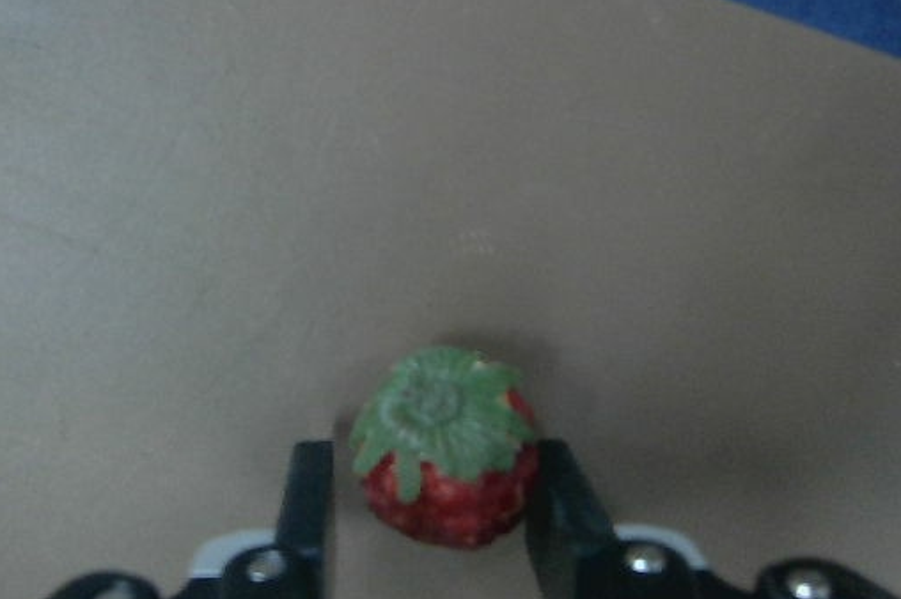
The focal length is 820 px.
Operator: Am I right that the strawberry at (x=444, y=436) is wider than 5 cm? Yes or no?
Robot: No
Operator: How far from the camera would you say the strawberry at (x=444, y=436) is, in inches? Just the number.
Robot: 5.0
